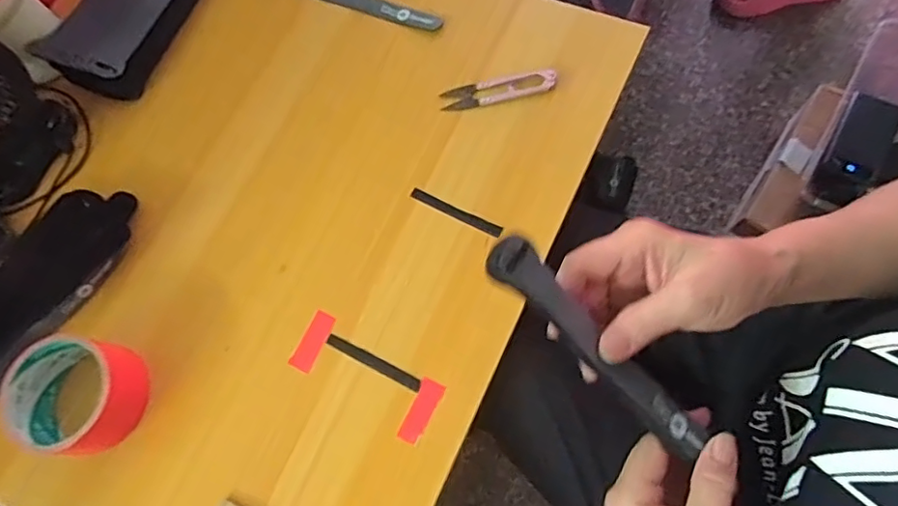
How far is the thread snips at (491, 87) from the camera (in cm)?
50.0
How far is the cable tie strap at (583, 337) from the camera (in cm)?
32.2
